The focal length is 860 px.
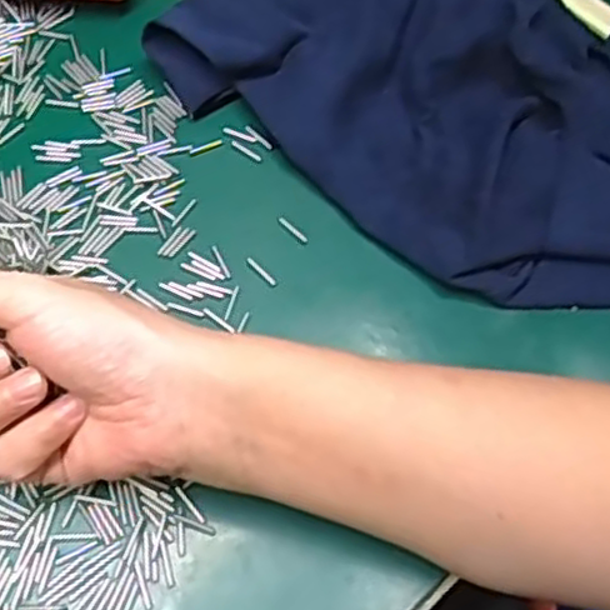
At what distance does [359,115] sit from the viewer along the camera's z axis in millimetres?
425

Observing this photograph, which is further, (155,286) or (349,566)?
(155,286)

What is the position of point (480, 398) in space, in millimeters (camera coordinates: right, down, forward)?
(60, 31, 318)

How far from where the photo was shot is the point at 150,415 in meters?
0.299

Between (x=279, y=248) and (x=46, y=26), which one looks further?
(x=46, y=26)

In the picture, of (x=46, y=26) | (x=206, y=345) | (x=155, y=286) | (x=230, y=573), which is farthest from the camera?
(x=46, y=26)

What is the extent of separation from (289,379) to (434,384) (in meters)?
0.052

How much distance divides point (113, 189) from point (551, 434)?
0.720 ft

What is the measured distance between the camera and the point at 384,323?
0.391 metres

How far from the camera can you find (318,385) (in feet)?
1.018

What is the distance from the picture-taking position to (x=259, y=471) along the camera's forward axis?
0.312 m

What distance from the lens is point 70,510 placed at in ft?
1.126

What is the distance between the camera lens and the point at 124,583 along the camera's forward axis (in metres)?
0.336

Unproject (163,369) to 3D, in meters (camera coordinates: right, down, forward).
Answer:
(-0.050, 0.022, 0.298)

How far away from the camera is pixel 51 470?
31.9 cm

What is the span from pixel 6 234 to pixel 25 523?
5.06 inches

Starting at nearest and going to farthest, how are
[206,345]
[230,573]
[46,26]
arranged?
[206,345]
[230,573]
[46,26]

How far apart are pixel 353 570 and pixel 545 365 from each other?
0.397 feet

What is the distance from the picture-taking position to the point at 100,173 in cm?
40.6

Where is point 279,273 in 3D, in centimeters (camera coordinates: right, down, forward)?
(-1.3, -1.5, 39.5)

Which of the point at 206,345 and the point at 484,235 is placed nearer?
the point at 206,345

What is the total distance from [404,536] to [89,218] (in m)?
0.196

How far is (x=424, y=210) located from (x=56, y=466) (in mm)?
199
